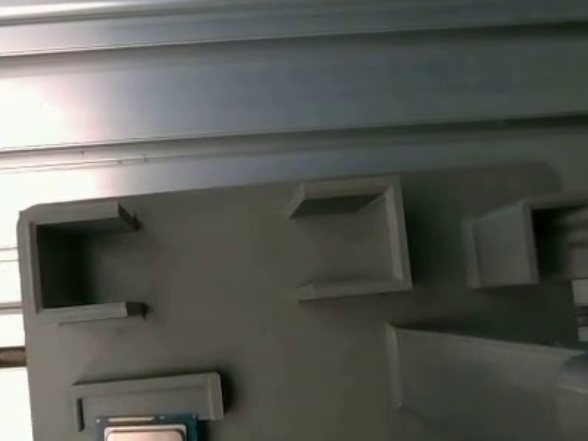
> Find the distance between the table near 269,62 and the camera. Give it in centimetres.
About 24.8 centimetres.
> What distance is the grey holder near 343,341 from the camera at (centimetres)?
About 22.8 centimetres.
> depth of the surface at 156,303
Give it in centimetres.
About 22.1 centimetres.
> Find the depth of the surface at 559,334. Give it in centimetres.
About 24.0 centimetres.
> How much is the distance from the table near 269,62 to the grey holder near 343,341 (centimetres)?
About 11.8 centimetres.
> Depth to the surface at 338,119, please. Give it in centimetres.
About 24.8 centimetres.
